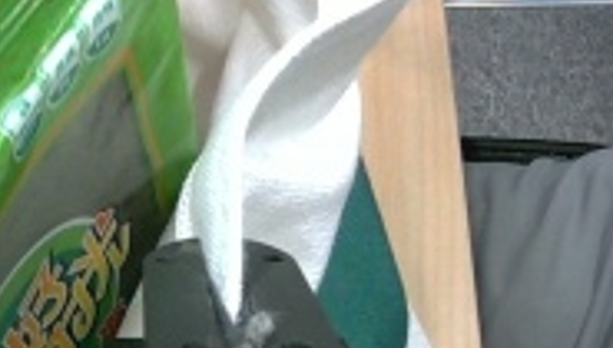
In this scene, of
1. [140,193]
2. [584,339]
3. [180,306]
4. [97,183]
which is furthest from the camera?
[584,339]

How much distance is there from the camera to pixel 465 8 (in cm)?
139.5

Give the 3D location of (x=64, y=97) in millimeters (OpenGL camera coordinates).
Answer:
(-38, 12, -110)

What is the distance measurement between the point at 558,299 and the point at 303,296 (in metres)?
0.22

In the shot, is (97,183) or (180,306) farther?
(97,183)

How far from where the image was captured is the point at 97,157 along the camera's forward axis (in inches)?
5.02

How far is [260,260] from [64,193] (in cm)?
3.9

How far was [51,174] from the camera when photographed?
0.11m

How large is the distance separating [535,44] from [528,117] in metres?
0.16

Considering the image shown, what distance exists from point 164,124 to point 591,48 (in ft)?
4.30

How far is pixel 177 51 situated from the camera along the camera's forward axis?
0.14m

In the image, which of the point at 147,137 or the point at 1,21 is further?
the point at 147,137

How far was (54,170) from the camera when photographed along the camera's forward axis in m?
0.12

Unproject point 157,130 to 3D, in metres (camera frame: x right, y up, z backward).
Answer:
(-0.031, 0.009, -0.148)

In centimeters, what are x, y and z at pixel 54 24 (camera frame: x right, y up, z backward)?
(-3.8, 2.3, -10.8)

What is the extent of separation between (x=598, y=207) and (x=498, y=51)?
106.1 centimetres

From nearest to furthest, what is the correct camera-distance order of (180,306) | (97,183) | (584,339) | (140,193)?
(180,306) < (97,183) < (140,193) < (584,339)

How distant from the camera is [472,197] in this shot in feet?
1.09

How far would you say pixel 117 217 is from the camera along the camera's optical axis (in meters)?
0.14

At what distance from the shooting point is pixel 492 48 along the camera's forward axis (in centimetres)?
133.9

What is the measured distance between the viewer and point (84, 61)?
0.11 meters

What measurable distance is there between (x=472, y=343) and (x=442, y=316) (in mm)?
12
